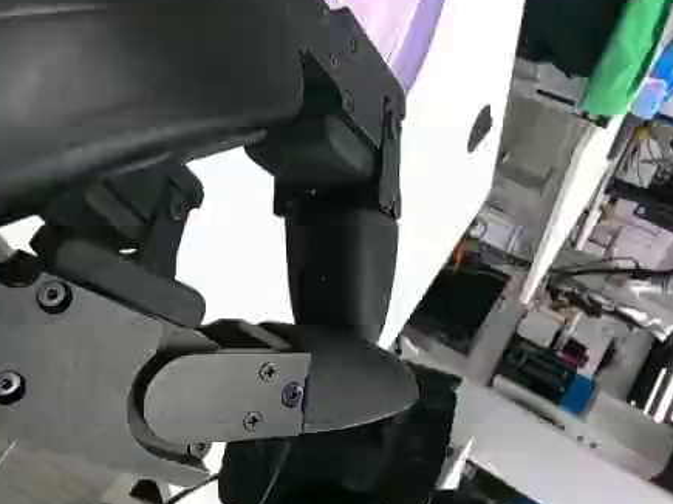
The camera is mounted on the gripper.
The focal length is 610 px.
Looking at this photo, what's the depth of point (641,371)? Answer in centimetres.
It's about 468.2 centimetres away.

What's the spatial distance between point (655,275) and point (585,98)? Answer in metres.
That's roughly 1.530 metres.

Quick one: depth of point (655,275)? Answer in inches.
It's 90.1 inches away.

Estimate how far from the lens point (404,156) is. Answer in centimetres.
Point (404,156) sits about 56.2 centimetres away.

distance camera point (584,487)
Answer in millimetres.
Maybe 2966 millimetres.

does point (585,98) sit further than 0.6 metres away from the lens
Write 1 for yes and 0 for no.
1

